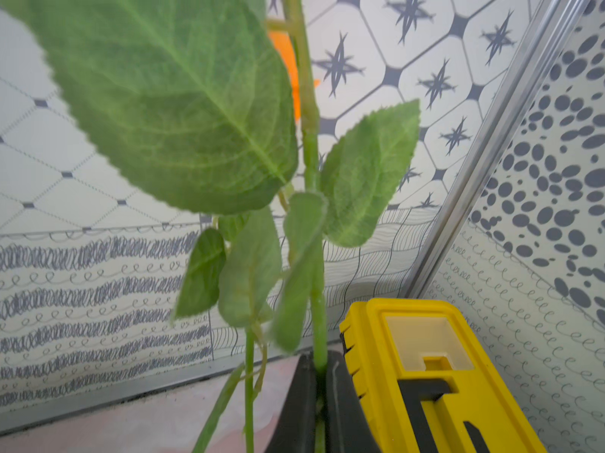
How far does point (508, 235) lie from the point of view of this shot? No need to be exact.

About 0.36 meters from the camera.

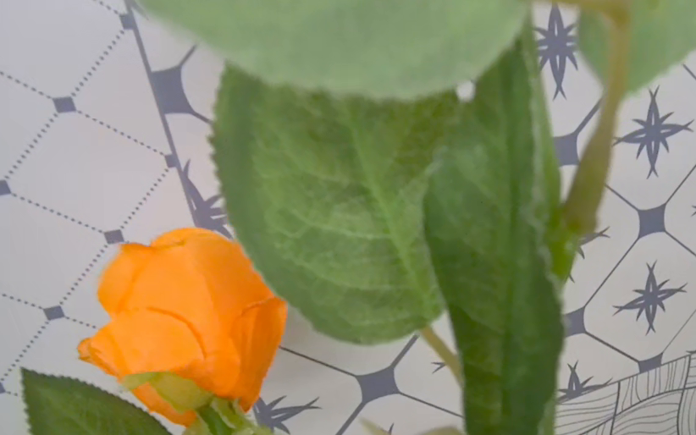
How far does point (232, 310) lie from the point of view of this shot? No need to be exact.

About 0.21 meters from the camera.

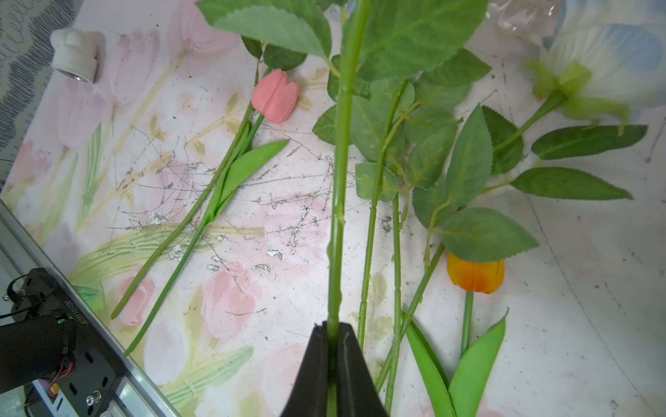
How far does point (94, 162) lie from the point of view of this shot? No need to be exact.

About 0.31 meters from the camera.

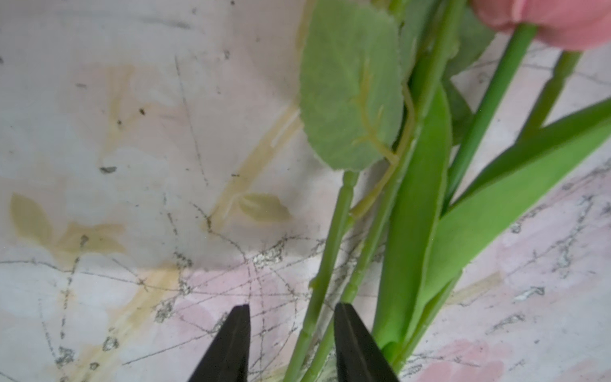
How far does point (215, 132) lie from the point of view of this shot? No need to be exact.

About 0.09 meters from the camera.

